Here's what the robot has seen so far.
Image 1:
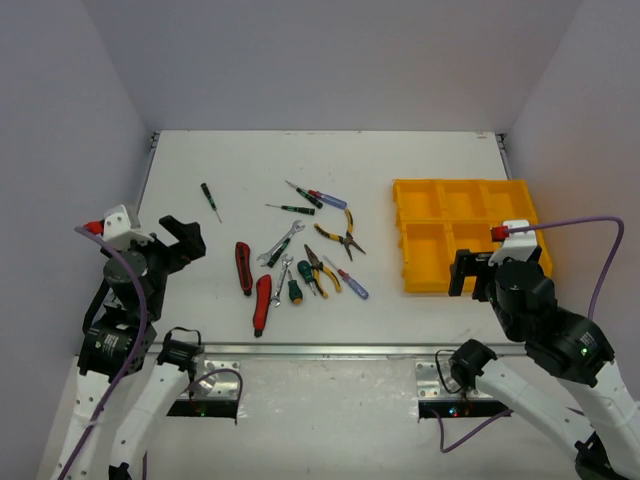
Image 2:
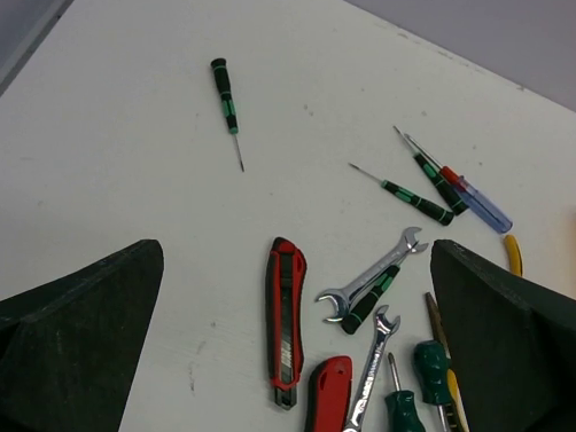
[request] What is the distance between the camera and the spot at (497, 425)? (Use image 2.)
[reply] 9.7 cm
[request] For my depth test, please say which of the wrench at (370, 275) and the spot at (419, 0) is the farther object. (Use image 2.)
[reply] The spot at (419, 0)
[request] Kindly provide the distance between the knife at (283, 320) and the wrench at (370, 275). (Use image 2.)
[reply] 11.6 cm
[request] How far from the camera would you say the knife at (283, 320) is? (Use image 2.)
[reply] 42.1 cm
